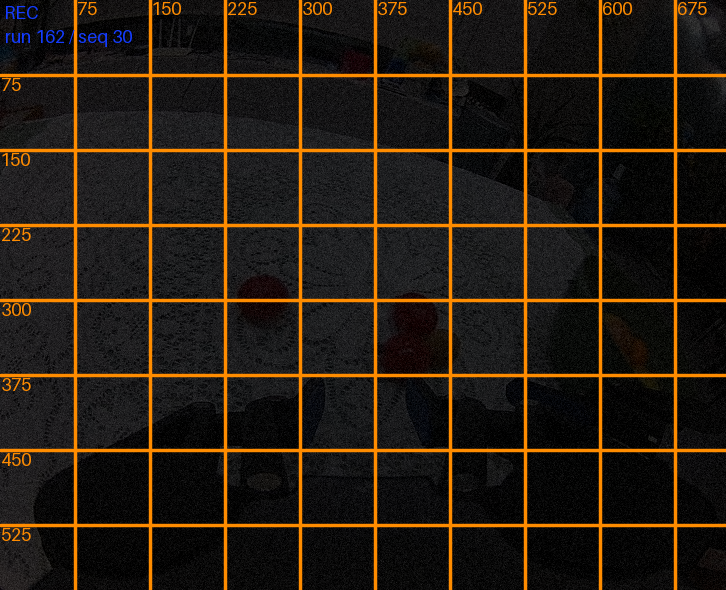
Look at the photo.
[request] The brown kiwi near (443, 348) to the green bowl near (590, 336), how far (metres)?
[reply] 0.119
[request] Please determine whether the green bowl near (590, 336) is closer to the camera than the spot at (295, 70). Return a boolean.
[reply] True
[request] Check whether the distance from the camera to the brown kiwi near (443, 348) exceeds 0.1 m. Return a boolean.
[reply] True
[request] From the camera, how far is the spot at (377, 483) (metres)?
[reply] 0.061
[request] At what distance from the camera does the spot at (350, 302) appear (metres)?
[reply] 0.245
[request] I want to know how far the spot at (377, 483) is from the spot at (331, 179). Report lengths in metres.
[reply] 0.346
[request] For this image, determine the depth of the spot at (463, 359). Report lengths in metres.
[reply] 0.247
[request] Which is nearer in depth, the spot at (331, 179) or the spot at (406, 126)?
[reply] spot at (331, 179)
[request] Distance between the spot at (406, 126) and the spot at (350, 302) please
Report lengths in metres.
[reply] 1.469
